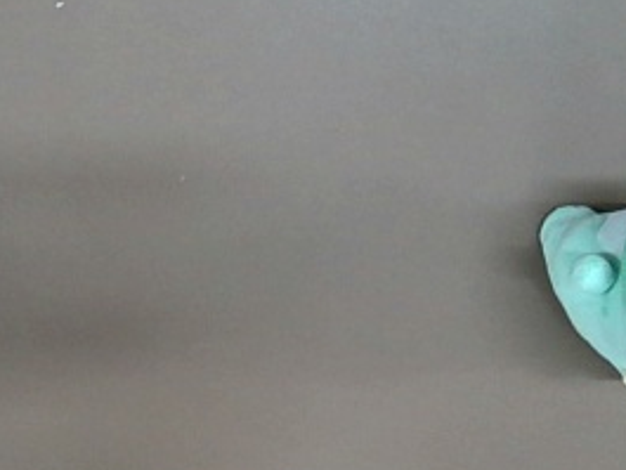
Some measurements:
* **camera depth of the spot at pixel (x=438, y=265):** 64.1 centimetres.
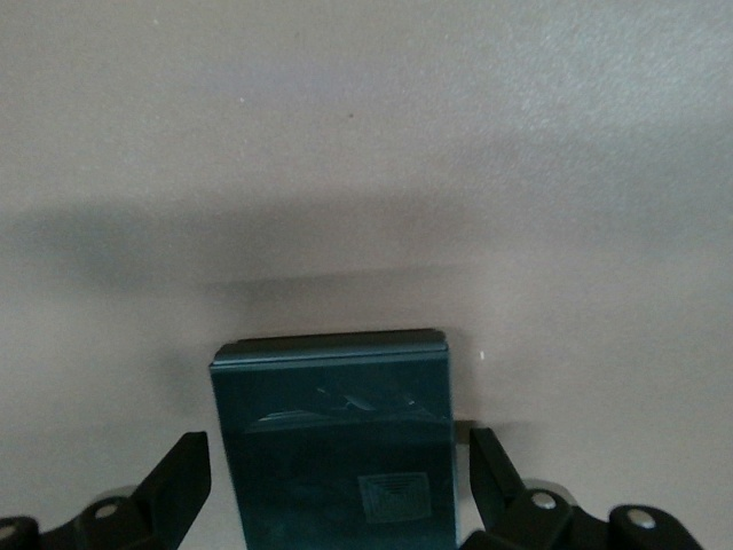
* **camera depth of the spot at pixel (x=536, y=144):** 12.7 centimetres.
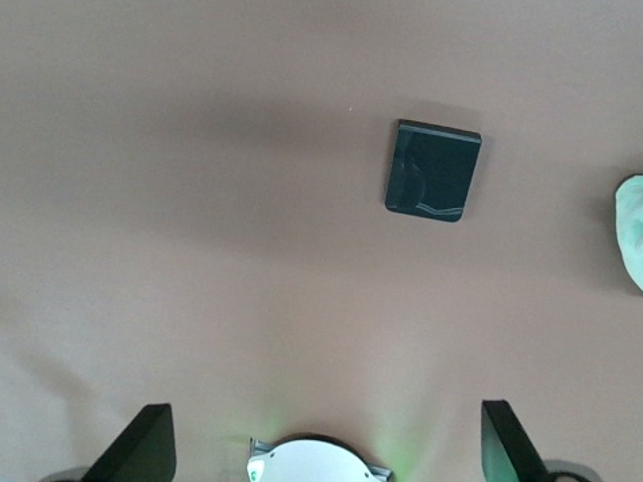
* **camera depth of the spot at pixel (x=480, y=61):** 40.6 centimetres.
